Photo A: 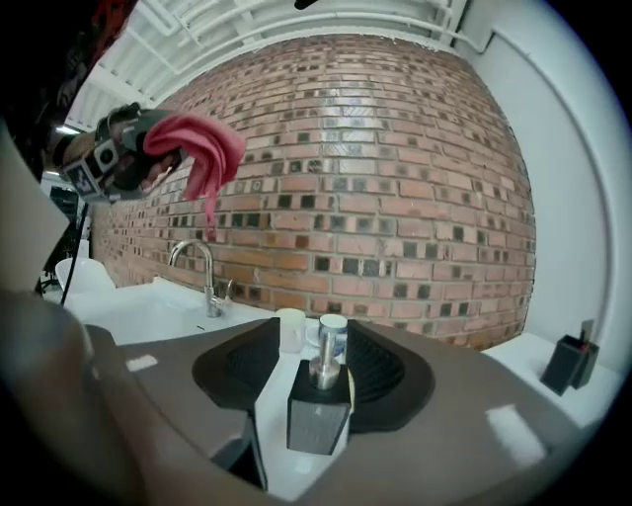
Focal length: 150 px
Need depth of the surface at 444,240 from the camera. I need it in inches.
14.9 inches.
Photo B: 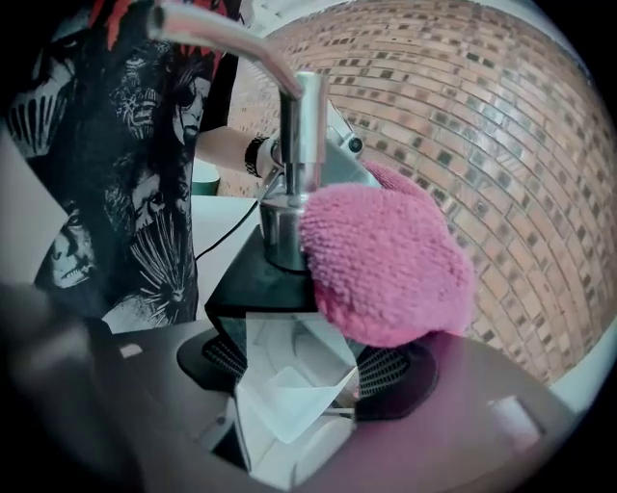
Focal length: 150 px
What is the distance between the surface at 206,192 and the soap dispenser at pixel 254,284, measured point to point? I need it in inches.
77.5 inches.
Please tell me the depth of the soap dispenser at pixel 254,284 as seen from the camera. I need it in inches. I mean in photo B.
2.1 inches.
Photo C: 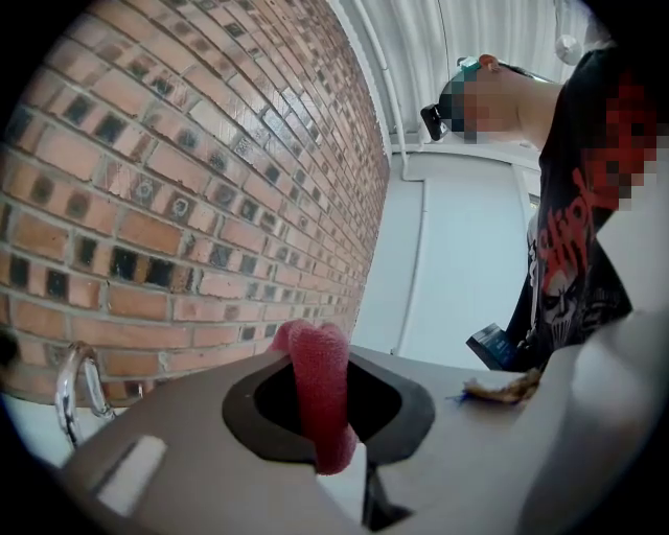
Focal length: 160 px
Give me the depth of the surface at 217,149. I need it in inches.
9.0 inches.
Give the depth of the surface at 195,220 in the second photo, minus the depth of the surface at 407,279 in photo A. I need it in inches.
7.6 inches.
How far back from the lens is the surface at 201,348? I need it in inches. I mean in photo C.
10.6 inches.
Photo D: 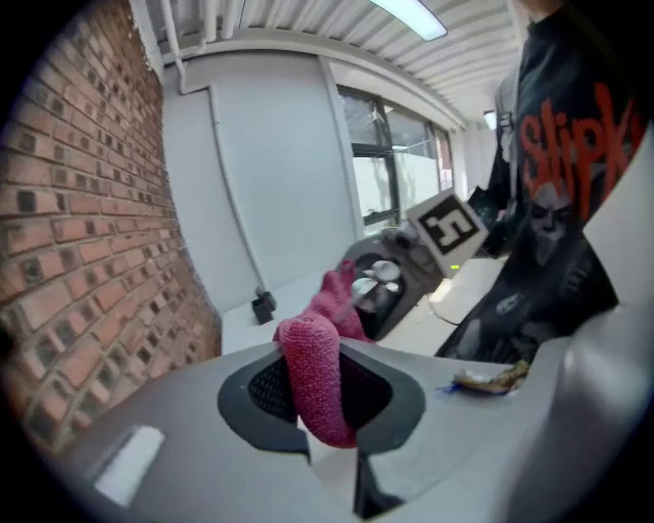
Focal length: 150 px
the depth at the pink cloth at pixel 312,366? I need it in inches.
3.1 inches.
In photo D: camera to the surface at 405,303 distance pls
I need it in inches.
6.9 inches.
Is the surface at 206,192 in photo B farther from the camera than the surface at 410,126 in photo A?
Yes.
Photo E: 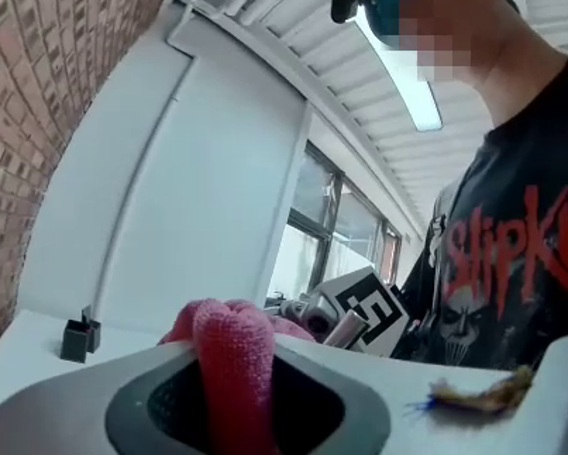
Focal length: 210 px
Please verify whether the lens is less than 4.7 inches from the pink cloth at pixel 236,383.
Yes.
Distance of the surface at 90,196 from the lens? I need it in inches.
29.7 inches.
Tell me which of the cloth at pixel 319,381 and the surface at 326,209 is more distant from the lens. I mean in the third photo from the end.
The surface at 326,209.
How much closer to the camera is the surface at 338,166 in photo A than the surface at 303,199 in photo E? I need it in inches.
70.1 inches.
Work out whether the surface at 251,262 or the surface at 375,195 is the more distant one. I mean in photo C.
The surface at 375,195.
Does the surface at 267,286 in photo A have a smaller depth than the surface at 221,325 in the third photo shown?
No.
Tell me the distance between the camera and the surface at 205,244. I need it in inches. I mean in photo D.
33.6 inches.
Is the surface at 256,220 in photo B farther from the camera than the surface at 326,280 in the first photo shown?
Yes.
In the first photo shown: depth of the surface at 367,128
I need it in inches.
16.5 inches.
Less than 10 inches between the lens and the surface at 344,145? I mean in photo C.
No.
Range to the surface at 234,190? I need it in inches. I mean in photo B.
50.8 inches.
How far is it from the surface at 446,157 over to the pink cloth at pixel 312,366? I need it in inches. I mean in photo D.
161.6 inches.
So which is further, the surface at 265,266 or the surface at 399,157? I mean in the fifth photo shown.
The surface at 399,157.
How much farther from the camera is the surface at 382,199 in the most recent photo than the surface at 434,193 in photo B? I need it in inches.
103.5 inches.
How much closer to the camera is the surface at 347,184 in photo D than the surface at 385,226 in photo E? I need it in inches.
89.5 inches.
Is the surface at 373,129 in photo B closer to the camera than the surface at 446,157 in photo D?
Yes.
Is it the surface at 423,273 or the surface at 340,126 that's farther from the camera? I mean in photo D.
The surface at 340,126.
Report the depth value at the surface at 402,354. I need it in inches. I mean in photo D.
2.9 inches.
